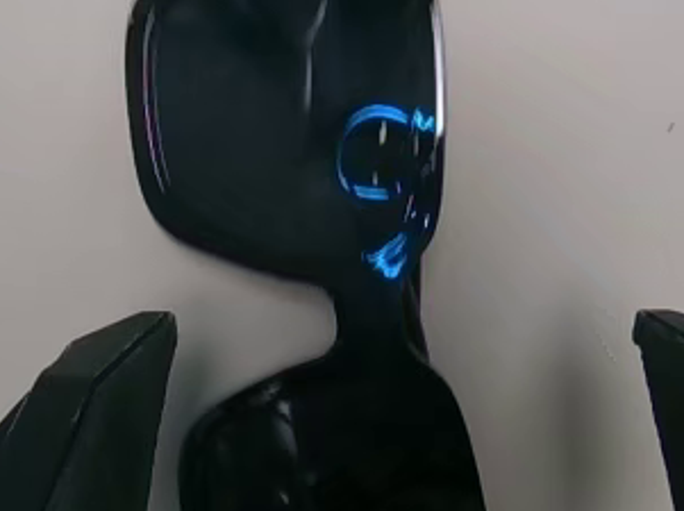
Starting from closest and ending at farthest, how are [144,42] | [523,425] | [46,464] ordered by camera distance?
[46,464], [144,42], [523,425]

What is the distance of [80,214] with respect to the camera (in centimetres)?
15.1

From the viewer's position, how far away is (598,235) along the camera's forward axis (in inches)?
6.81

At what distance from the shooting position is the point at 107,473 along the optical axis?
0.10m

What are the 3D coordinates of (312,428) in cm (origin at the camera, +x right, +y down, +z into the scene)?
(-0.5, 2.9, 15.2)

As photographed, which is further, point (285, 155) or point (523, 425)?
point (523, 425)

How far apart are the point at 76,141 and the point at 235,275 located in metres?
0.04

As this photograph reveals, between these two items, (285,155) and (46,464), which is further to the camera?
(285,155)

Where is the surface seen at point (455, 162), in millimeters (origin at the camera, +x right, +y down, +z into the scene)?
(21, -17, 165)

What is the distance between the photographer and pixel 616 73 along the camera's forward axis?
17.1cm

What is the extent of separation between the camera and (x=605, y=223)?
6.81 inches

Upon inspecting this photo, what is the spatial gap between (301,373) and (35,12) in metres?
0.07

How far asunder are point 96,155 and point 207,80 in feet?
0.08

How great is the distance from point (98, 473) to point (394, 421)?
6.7cm

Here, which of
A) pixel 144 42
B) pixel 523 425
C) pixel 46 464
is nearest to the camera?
pixel 46 464

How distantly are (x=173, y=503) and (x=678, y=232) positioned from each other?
0.357ft

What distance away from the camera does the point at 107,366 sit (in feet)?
0.34

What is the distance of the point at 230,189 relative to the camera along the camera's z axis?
15.0cm

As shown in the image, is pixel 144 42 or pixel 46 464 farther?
pixel 144 42

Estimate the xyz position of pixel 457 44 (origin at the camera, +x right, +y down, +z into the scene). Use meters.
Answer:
(0.021, -0.038, 0.163)

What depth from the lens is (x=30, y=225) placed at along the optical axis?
150 millimetres

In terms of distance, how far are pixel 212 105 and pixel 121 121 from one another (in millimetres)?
16

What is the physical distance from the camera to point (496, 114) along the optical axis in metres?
0.17
